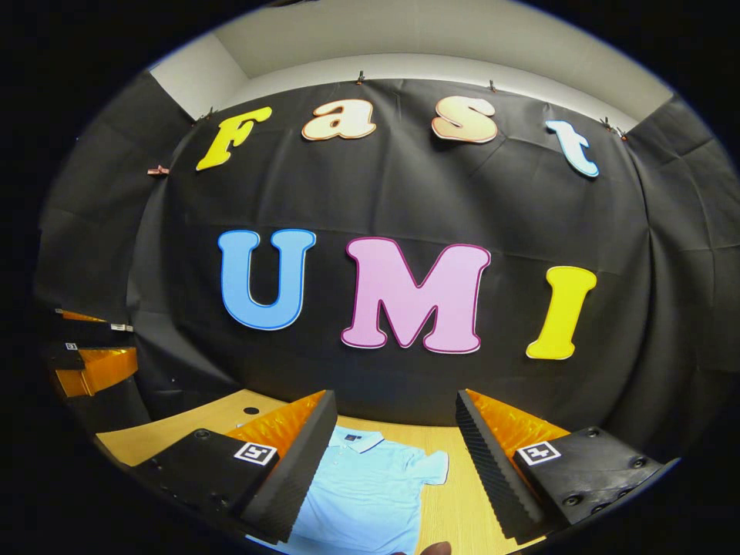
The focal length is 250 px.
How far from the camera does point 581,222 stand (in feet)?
1.631

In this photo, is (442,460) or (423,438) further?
(423,438)

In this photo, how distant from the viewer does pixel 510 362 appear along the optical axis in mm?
532

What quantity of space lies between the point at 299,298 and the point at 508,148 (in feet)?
2.498

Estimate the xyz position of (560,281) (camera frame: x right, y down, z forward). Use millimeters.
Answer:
(485, 9, 494)

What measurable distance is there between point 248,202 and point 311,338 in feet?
1.555

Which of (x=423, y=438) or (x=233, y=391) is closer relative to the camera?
(x=423, y=438)

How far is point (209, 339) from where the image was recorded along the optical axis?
2.159ft

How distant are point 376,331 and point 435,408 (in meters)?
0.315

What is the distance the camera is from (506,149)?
54.8 centimetres

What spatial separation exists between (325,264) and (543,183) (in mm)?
656

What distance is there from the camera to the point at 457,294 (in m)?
0.550

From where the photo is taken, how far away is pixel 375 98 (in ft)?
1.989

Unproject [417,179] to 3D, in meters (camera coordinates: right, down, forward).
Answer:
(0.115, -0.282, 0.574)

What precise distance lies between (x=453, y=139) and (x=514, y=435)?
0.751 meters

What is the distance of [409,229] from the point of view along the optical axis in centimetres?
57.1

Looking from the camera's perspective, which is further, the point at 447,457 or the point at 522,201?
the point at 522,201

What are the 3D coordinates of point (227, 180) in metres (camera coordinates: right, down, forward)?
(-0.462, -0.349, 0.639)

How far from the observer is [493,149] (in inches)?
21.79

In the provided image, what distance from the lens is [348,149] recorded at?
60.0cm

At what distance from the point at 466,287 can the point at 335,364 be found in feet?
1.338

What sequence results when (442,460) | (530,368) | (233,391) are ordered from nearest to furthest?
(442,460)
(530,368)
(233,391)

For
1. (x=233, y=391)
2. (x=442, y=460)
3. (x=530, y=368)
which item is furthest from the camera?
(x=233, y=391)
